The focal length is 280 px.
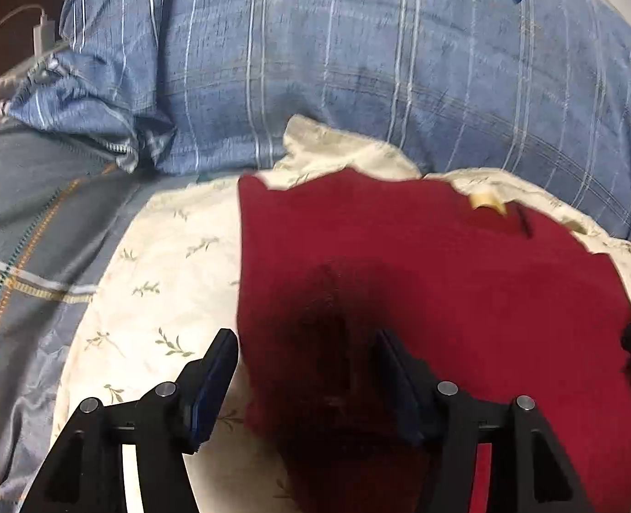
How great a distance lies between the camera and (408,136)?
0.266 meters

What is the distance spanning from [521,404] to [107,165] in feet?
1.141

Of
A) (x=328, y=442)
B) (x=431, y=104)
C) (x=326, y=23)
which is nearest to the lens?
(x=328, y=442)

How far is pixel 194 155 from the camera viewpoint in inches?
11.41

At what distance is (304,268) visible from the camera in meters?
0.136

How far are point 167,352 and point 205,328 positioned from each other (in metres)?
0.027

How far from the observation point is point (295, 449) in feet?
0.328

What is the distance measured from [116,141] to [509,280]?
375 mm

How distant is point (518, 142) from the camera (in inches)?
9.92

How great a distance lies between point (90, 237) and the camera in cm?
19.8

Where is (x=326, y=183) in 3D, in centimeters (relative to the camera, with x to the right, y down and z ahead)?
(0.8, -4.9, 18.6)

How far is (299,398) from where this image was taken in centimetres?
10.2

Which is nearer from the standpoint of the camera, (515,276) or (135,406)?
(135,406)

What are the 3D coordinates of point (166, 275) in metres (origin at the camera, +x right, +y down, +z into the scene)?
(-0.101, 0.013, 0.173)

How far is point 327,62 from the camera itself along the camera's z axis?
0.230 metres

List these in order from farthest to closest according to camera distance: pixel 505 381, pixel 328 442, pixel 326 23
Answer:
pixel 326 23 → pixel 505 381 → pixel 328 442

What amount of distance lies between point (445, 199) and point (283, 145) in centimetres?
17.1

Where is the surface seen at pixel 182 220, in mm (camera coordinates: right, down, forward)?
(-109, -30, 212)

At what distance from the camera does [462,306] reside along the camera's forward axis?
148mm

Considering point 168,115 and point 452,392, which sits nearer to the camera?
point 452,392

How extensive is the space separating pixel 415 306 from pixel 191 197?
0.687 ft

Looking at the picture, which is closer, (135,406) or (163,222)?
(135,406)

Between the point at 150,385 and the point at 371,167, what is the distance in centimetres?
25.9
